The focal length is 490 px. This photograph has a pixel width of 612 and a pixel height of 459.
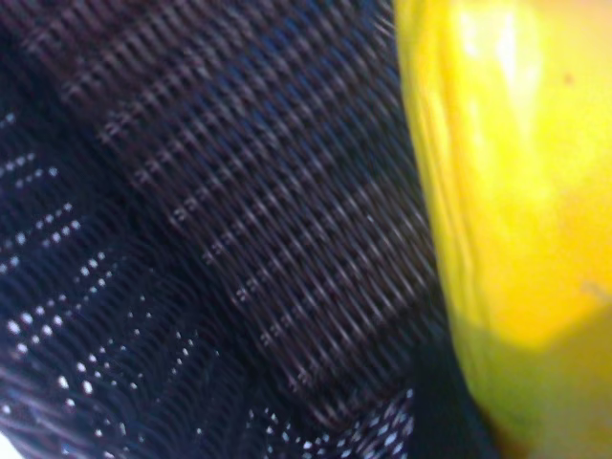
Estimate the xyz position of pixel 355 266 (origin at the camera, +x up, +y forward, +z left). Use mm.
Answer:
(-26, 273, -26)

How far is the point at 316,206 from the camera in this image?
26.8 centimetres

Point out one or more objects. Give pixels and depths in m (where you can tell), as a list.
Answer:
- banana (507,191)
- basket weave (240,191): 0.262 m

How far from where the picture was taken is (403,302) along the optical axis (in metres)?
0.277

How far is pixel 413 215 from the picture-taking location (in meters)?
0.275

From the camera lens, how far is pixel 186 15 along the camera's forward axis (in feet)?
0.829

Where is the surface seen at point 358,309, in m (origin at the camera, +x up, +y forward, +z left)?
(-0.051, 0.275, -0.027)

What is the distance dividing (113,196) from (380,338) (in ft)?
0.534

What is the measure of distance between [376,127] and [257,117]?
65 mm

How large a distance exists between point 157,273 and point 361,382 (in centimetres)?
12.8

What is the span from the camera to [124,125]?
9.91 inches

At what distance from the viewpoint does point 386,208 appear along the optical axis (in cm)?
27.3

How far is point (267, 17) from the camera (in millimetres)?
257

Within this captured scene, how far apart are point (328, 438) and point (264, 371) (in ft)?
0.173

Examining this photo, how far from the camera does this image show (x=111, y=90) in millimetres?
250
